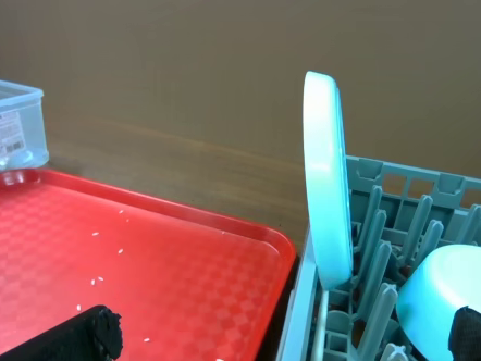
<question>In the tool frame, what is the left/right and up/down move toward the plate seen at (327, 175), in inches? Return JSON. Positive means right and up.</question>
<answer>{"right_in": 0.9, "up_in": 0.1}</answer>
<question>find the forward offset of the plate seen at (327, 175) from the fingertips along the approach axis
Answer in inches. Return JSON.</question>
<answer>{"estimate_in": 3.9}</answer>
